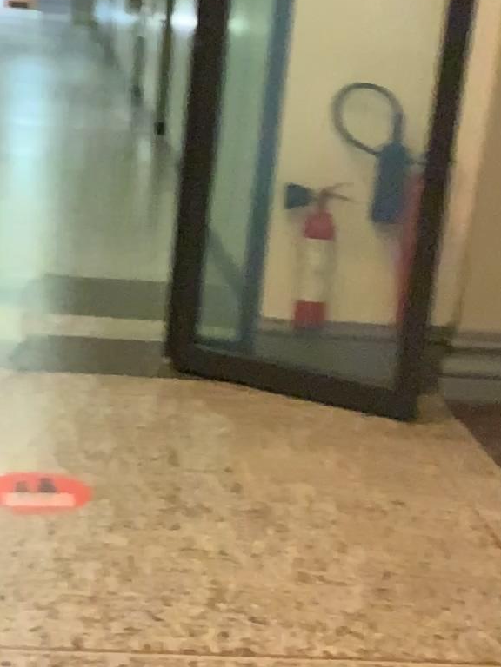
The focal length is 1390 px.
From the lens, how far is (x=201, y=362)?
16.2 ft

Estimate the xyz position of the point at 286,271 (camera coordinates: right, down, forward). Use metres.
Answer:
(0.13, -0.22, 4.98)

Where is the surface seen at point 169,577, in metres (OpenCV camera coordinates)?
(-0.19, 0.58, 3.30)

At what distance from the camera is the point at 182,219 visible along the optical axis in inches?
194

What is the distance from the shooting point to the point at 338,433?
444 cm

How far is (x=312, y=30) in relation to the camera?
481 cm

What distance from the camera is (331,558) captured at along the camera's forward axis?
351 centimetres

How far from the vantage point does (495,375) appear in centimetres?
496

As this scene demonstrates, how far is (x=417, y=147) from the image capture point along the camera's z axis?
4.89 meters

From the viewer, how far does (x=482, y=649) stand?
3.10 m

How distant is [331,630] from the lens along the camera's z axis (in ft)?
10.3

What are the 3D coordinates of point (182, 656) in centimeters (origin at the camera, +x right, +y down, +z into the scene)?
(-14, 68, 294)
